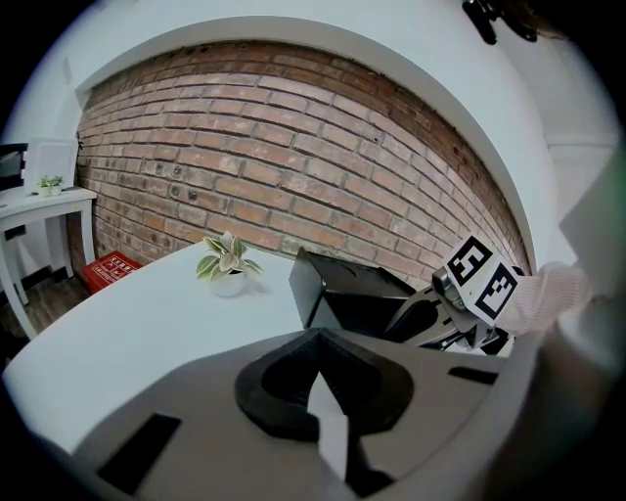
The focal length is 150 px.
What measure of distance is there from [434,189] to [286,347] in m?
0.639

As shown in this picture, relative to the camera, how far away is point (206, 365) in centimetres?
4.9

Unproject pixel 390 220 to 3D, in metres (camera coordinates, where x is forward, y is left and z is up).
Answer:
(0.442, -0.249, 0.101)

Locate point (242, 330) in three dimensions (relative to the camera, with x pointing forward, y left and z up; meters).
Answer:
(0.162, 0.090, -0.099)

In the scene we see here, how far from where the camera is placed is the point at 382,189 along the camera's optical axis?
41.2cm

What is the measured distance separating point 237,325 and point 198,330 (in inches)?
1.91

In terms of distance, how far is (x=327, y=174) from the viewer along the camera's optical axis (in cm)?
38.8

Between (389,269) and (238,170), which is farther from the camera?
(389,269)

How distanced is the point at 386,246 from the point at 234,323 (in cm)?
47.2

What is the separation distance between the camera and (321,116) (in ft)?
1.106

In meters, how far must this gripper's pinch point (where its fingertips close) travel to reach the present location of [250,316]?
0.131

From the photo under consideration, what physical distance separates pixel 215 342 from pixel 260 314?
77 mm

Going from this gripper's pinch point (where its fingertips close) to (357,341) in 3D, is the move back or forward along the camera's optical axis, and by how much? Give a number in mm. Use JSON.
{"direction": "back", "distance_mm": 31}

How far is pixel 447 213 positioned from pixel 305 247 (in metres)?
0.569

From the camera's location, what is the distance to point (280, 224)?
414 mm

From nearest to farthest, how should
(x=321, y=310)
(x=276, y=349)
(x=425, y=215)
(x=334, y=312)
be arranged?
(x=276, y=349), (x=334, y=312), (x=321, y=310), (x=425, y=215)

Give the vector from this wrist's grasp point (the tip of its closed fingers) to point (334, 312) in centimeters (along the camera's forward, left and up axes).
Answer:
(4.5, -1.4, -1.4)

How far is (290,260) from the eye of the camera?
0.439 meters

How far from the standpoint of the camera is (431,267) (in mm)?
514

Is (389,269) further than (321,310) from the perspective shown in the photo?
Yes

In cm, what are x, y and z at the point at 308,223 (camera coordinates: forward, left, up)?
(42.1, 1.6, 8.2)

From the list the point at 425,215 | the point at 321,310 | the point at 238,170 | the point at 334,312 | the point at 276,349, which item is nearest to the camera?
the point at 276,349

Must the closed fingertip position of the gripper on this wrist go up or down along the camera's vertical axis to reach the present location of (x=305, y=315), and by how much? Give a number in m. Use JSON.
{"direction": "down", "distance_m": 0.041}

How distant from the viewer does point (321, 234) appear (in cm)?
43.3

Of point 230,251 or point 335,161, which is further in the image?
point 335,161

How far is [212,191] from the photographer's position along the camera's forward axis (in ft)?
1.200

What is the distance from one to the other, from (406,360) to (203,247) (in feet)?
1.359
